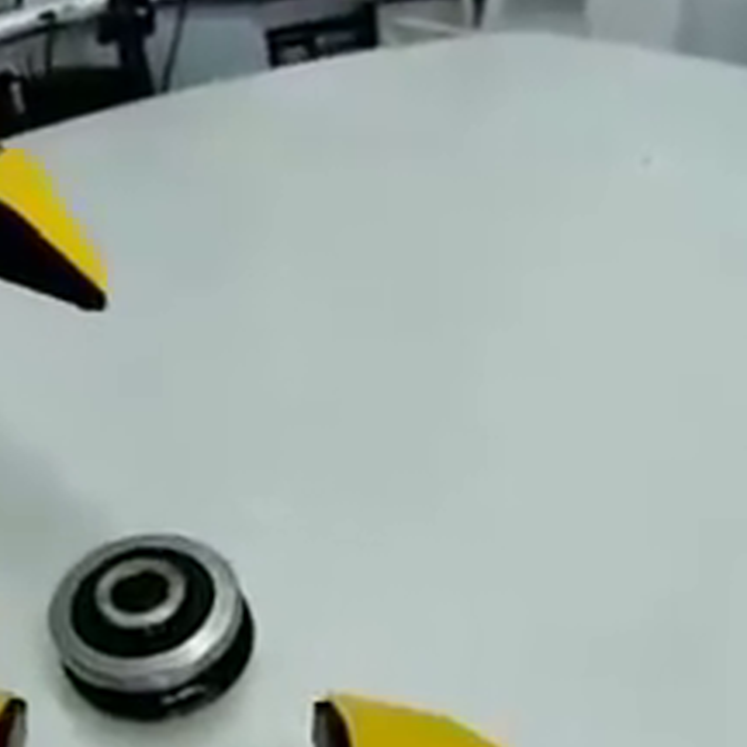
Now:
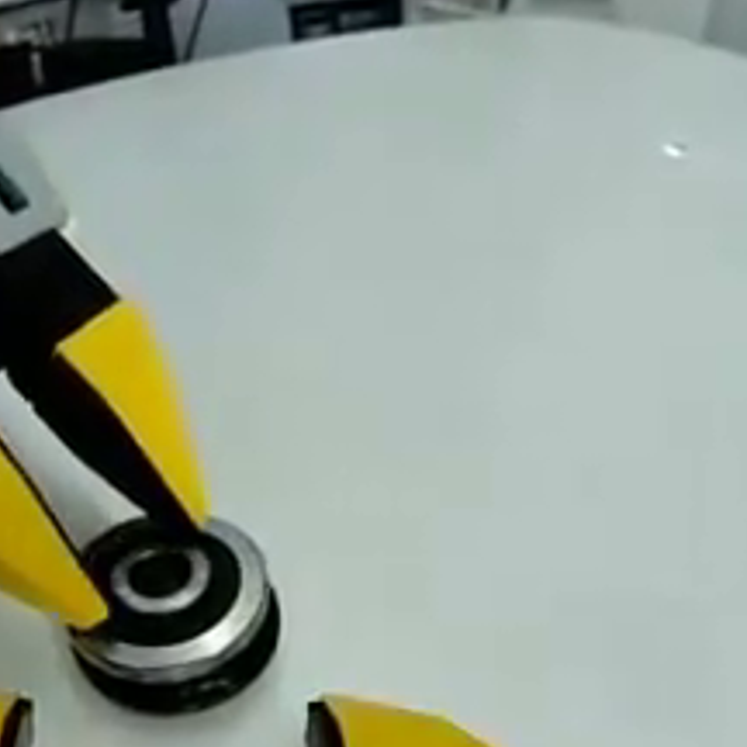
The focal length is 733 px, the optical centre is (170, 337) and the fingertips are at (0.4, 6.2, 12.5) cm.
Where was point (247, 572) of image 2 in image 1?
[220, 586]
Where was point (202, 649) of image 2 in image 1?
[180, 658]
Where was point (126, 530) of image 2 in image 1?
[107, 551]
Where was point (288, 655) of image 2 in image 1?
[260, 665]
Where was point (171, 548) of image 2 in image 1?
[149, 566]
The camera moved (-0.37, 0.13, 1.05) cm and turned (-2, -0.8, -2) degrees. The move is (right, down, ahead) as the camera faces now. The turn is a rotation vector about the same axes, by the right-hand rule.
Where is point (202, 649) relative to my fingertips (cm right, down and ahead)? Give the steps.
Same point in image 1: (180, 658)
Lens distortion: large, but it has little effect on this depth
Corrected for the turn = (180, 658) rotated by (2, 0.8, 2) degrees = (179, 628)
Shift in x = 179 - 202 = -23 px
Pixels from centre = 179 - 170 = 9 px
Depth = (focal length · move right - pixels from centre · move ahead) / shift = (733 · (-0.37) - 9 · 1.05) / (-23) = (-271.21 - 9.45) / (-23) = -280.66 / (-23) = 12.2 cm
Right of the camera ≈ 0.6 cm
Down from the camera ≈ 5.6 cm
Offset = (right, down, depth) - fingertips = (0.6, 5.6, 12.2) - (0.4, 6.2, 12.5) = (0.2, -0.6, -0.3) cm
Would the fingertips close on that exact spot? yes
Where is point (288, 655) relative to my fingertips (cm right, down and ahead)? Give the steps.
Same point in image 1: (260, 665)
Lens distortion: too large to triangulate
Depth ≈ 14.1 cm
Right of the camera ≈ 2.5 cm
Down from the camera ≈ 6.6 cm
Offset = (right, down, depth) - fingertips = (2.5, 6.6, 14.1) - (0.4, 6.2, 12.5) = (2.1, 0.4, 1.6) cm
Would the fingertips close on that exact spot? no
